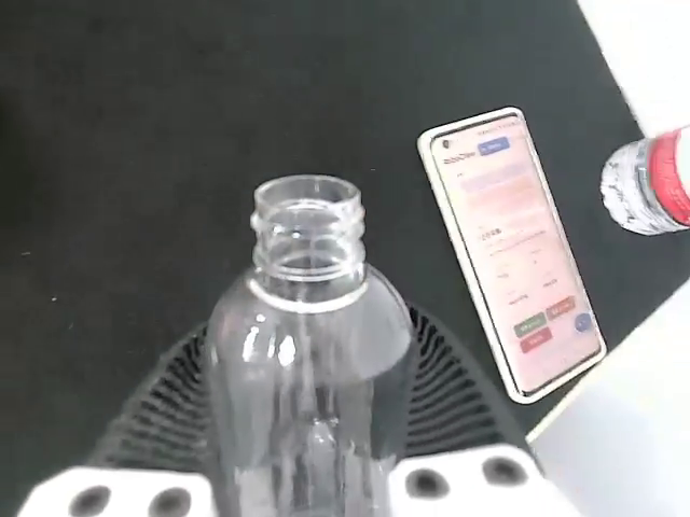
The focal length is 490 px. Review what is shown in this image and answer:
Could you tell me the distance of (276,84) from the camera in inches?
9.63

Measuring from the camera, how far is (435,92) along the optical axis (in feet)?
0.913

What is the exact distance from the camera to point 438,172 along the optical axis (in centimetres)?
27.2

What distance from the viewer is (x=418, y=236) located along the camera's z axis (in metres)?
0.266

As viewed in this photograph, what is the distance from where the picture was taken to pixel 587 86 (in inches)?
12.68

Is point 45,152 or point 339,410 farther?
point 45,152

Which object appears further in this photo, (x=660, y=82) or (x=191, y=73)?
(x=660, y=82)

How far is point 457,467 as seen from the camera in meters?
0.078

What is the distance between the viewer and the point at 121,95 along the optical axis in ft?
0.716

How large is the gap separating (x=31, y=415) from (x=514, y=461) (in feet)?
0.627

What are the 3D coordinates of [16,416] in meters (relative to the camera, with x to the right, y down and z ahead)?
(-0.126, 0.065, 0.192)

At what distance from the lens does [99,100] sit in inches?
8.45

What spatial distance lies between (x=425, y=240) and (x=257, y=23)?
5.55 inches

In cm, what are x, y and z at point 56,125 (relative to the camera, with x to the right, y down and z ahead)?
(-11.9, -5.3, 20.8)

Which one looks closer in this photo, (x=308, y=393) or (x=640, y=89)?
(x=308, y=393)

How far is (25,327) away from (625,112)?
37.0cm

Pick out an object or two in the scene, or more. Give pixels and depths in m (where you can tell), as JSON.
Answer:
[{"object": "open-necked bottle", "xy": [307, 225]}, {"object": "phone", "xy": [513, 248], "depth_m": 0.286}]

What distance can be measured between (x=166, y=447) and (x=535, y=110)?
0.292 metres
